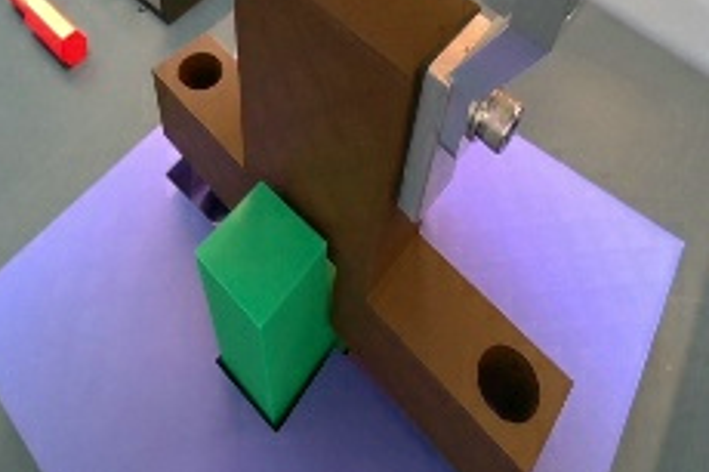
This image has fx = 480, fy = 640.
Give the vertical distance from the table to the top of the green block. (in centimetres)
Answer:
Around 10.8 cm.
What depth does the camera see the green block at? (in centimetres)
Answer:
Around 14.7 cm.
